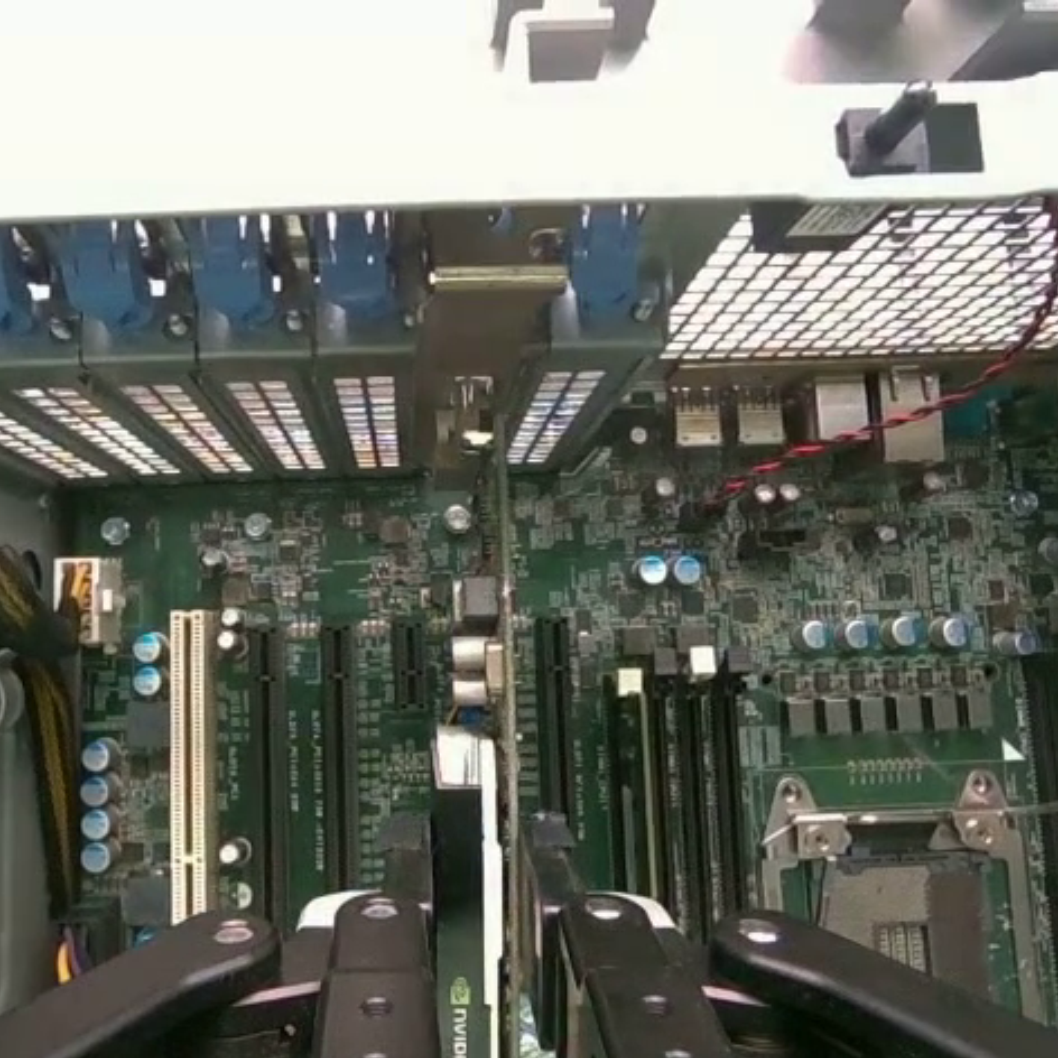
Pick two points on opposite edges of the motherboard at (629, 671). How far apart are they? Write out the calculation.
Real size ≈ 26.9 cm
Endpoints: (120, 628), (1054, 707)
Size in pixels = √((1054 − 120)² + (707 − 628)²) = 937 px
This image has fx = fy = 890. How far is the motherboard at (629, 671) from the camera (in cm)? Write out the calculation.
Distance from the camera = focal length × real size ÷ size in pixels = 890 × 26.9 ÷ 937 = 25.6 cm
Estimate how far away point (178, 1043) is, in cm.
9.1
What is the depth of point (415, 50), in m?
0.299
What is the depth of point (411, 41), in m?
0.299
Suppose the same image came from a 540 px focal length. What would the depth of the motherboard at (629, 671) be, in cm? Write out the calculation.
Distance from the camera = focal length × real size ÷ size in pixels = 540 × 26.9 ÷ 937 = 15.5 cm
